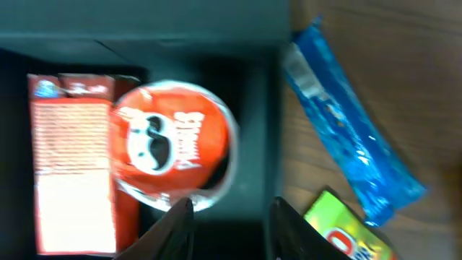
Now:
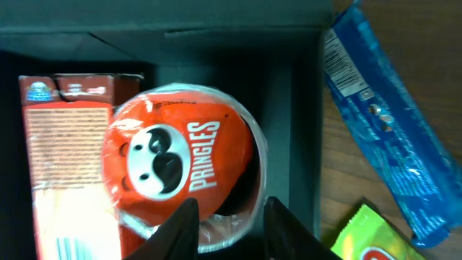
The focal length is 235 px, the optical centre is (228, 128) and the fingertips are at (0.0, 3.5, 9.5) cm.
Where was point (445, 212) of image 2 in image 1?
[388, 194]
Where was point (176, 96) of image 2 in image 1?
[168, 90]
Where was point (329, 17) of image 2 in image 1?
[288, 34]
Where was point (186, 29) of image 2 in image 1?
[177, 40]
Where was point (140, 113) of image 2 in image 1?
[138, 103]
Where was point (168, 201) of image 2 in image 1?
[160, 176]
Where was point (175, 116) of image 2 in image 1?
[167, 107]
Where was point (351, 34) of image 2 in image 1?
[310, 48]
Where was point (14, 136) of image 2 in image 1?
[18, 127]
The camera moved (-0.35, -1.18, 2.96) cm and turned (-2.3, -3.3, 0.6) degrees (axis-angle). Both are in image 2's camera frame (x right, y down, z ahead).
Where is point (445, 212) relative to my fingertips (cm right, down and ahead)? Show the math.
Same point in image 1: (388, 194)
Lens distortion: small
Without the rotation = (388, 194) rotated by (2.3, 3.3, -0.6) degrees = (407, 185)
Parallax in x = 407 - 445 = -38 px
Pixels from centre = 407 - 228 = 179 px
Depth = (focal length × move right - pixels from centre × move ahead) / parallax = (235 × (-0.35) - 179 × 2.96) / (-38) = (-82.25 - 529.84) / (-38) = -612.09 / (-38) = 16.1 cm
Right of the camera = (x - centre x) × depth / focal length = (445 - 228) × 16.1 / 235 = 14.9 cm
Down from the camera = (y - centre y) × depth / focal length = (212 - 128) × 16.1 / 235 = 5.8 cm
From the fingertips = (right, down, depth) - fingertips = (14.9, 5.8, 16.1) - (0.0, 3.5, 9.5) = (14.9, 2.3, 6.6) cm
If I closed now, would that point be between the fingertips? no
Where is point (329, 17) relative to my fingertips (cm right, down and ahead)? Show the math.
Same point in image 1: (288, 34)
Lens distortion: small
Without the rotation = (288, 34) rotated by (2.3, 3.3, -0.6) degrees = (303, 20)
Parallax in x = 303 - 329 = -26 px
Pixels from centre = 303 - 228 = 75 px
Depth = (focal length × move right - pixels from centre × move ahead) / parallax = (235 × (-0.35) - 75 × 2.96) / (-26) = (-82.25 - 222) / (-26) = -304.25 / (-26) = 11.7 cm
Right of the camera = (x - centre x) × depth / focal length = (329 - 228) × 11.7 / 235 = 5.0 cm
Down from the camera = (y - centre y) × depth / focal length = (17 - 128) × 11.7 / 235 = -5.5 cm
From the fingertips = (right, down, depth) - fingertips = (5.0, -5.5, 11.7) - (0.0, 3.5, 9.5) = (5.0, -9.0, 2.2) cm
If I closed now, would that point be between the fingertips? no
